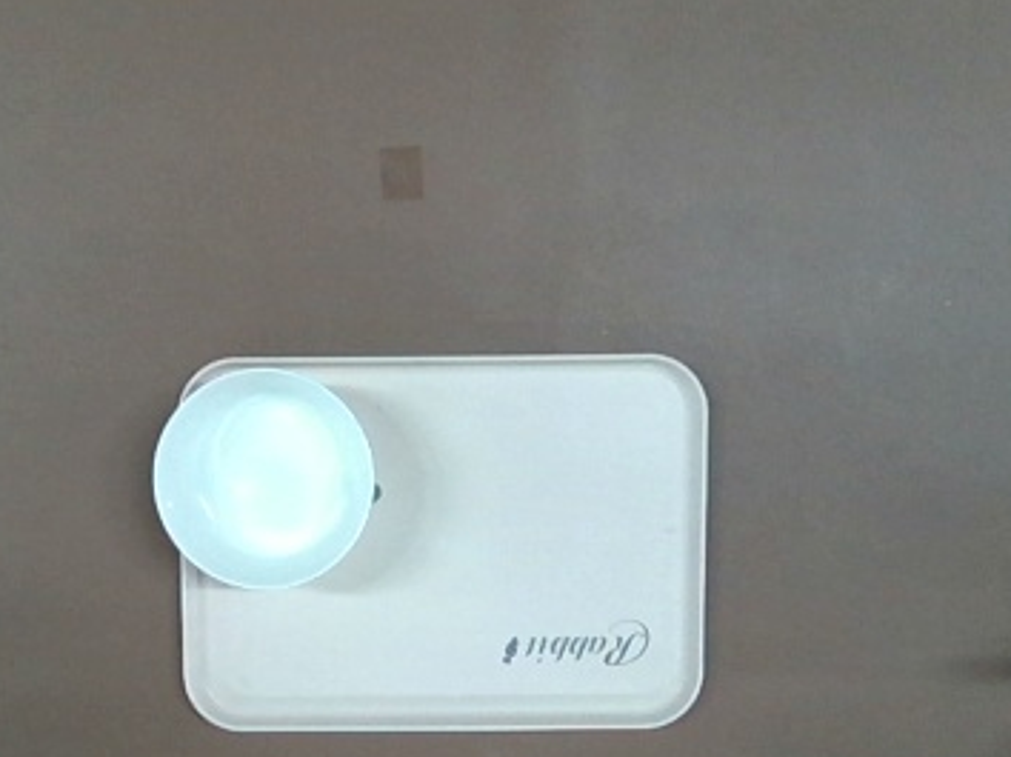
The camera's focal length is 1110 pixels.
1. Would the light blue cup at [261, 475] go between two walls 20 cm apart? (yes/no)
yes
